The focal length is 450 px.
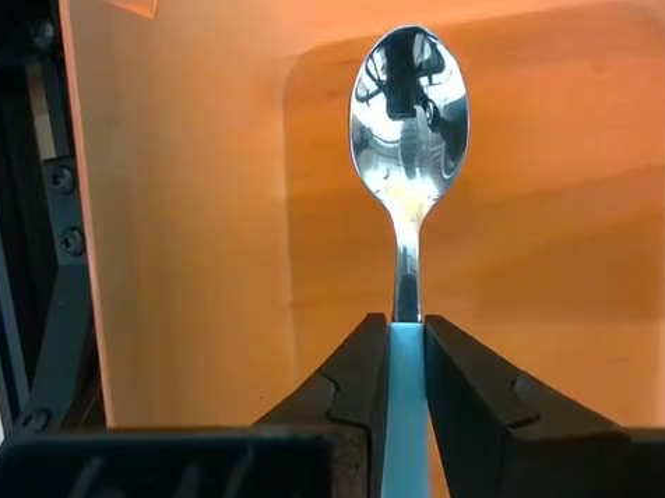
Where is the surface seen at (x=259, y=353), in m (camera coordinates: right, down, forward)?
(-0.025, 0.036, 0.156)

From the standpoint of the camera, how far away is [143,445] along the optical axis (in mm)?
35

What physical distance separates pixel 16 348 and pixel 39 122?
0.296ft

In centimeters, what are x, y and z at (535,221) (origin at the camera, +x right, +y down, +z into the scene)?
(5.7, -0.8, 12.3)

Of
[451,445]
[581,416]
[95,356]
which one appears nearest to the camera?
[581,416]

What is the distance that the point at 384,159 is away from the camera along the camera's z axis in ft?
0.331

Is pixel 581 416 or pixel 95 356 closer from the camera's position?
pixel 581 416

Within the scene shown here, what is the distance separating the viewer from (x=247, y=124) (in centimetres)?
14.8

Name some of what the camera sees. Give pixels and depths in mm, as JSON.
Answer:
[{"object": "silver spoon", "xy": [408, 95], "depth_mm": 99}, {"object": "orange tray", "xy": [544, 208], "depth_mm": 122}]

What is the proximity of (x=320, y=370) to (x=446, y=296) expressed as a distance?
0.070 metres

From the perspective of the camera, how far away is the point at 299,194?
0.485 ft

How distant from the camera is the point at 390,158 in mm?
100

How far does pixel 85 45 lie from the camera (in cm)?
9.1

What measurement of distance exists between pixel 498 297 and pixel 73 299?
13.4 centimetres

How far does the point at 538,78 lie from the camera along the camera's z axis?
11.8 centimetres

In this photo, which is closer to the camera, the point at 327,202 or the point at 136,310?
the point at 136,310

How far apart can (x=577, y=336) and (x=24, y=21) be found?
0.632ft

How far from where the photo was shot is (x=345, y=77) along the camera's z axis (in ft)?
0.450
